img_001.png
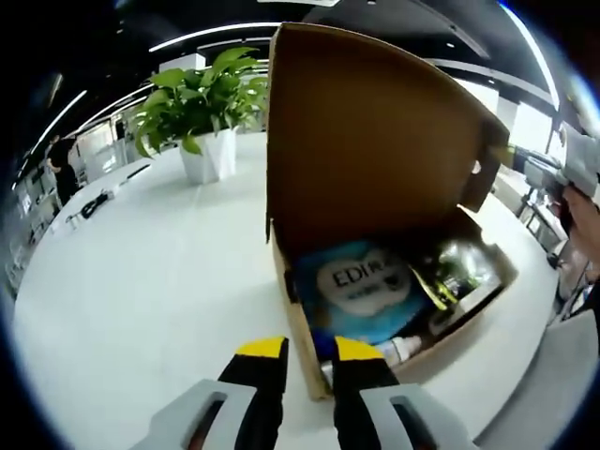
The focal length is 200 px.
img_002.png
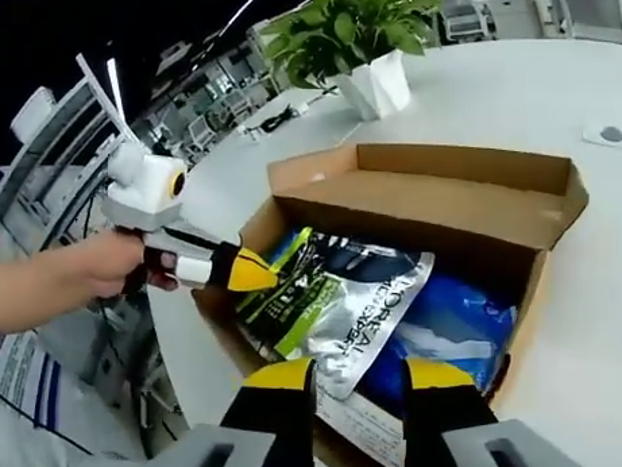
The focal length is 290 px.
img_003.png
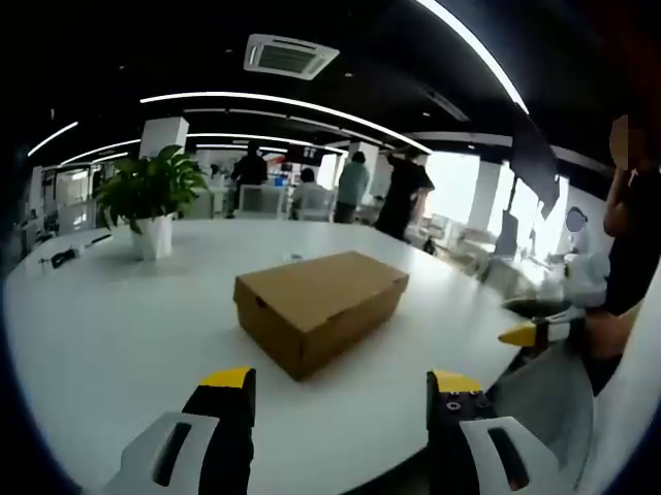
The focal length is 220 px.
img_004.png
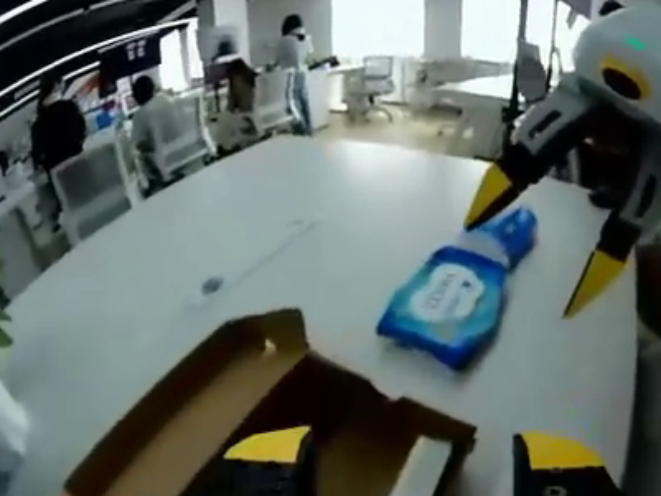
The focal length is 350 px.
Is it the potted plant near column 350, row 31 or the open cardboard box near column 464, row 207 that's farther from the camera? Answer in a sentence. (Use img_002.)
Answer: Checking the potted plant near column 350, row 31 against the open cardboard box near column 464, row 207, the farther from the camera turns out to be the potted plant.
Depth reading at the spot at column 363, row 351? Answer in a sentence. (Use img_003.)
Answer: From where the picture was taken, the spot at column 363, row 351 is about 340 millimetres away.
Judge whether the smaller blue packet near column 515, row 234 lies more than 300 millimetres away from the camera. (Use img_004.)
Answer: yes
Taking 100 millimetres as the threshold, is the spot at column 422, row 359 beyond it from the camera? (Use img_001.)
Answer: yes
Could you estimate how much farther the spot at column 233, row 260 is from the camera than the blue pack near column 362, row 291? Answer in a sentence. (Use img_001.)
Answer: The distance from the camera to the spot at column 233, row 260 minus the distance to the blue pack near column 362, row 291 comes out to 72 millimetres.
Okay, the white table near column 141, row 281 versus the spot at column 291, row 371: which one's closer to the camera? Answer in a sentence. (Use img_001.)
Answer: Comparing how far the white table near column 141, row 281 and the spot at column 291, row 371 are from the camera, the nearer is the spot at column 291, row 371.
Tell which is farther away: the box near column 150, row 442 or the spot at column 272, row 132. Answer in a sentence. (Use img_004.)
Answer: Of the two, the box near column 150, row 442 and the spot at column 272, row 132, the farther is the spot at column 272, row 132.
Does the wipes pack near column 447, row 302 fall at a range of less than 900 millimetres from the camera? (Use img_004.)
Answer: yes
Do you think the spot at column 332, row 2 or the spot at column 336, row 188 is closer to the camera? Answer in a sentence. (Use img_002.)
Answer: Between the spot at column 332, row 2 and the spot at column 336, row 188, the one closer to the camera is the spot at column 336, row 188.
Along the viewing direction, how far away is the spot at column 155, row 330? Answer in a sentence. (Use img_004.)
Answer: Measured from the camera, the spot at column 155, row 330 is 476 millimetres away.
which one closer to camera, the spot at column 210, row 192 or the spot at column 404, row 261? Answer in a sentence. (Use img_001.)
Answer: Looking at the spot at column 210, row 192 and the spot at column 404, row 261, what sits nearer the lens is the spot at column 404, row 261.
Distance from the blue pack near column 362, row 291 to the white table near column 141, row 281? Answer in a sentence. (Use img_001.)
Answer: Measured in 3D, the distance from the white table near column 141, row 281 to the blue pack near column 362, row 291 is 303 millimetres.
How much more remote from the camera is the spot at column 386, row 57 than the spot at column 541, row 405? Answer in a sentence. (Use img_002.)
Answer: The additional distance from the camera to the spot at column 386, row 57, beyond the spot at column 541, row 405, is 341 millimetres.
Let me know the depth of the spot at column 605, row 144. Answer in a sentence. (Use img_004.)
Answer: The estimated depth of the spot at column 605, row 144 from the camera is 164 millimetres.
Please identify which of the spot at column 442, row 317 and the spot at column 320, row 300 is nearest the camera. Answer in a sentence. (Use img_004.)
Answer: Of the spot at column 442, row 317 and the spot at column 320, row 300, the one in front from the camera's view is the spot at column 442, row 317.
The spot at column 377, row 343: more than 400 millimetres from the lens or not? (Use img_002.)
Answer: no
